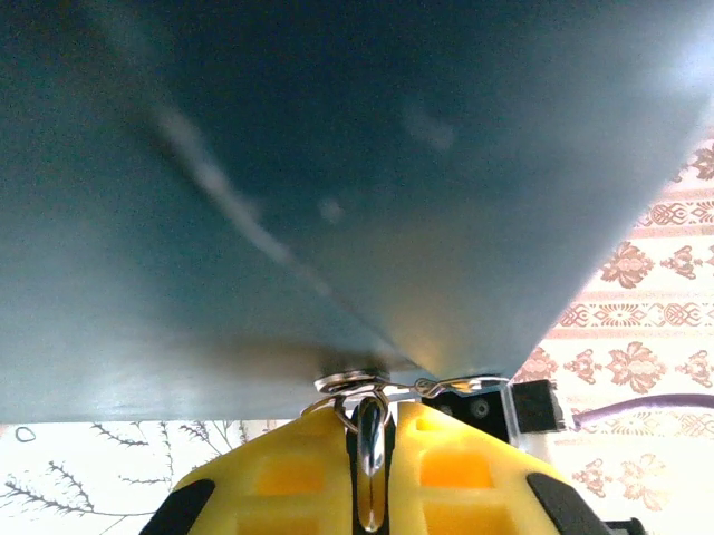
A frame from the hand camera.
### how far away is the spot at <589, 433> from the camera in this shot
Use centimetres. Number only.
57.0

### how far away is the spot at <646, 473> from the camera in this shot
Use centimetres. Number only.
54.5

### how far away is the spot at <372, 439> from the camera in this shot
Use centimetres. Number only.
7.2

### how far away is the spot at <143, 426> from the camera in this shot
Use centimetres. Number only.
12.1

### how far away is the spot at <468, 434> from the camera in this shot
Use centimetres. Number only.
7.6

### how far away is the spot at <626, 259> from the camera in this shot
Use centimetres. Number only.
60.8

